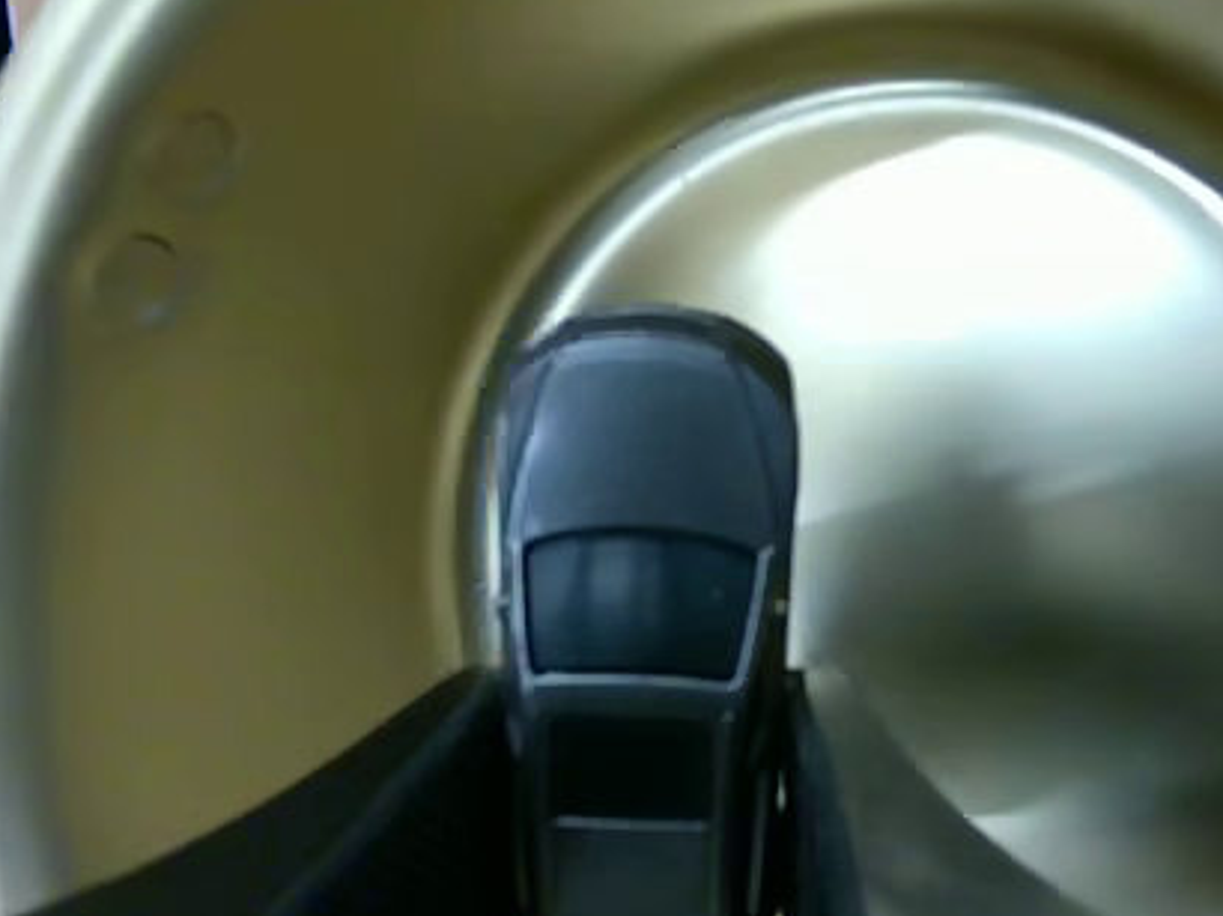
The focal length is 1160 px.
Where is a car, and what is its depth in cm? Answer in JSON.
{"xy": [639, 660], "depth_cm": 9.8}
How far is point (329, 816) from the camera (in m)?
0.081
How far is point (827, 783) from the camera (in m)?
0.090
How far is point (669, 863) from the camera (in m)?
0.104
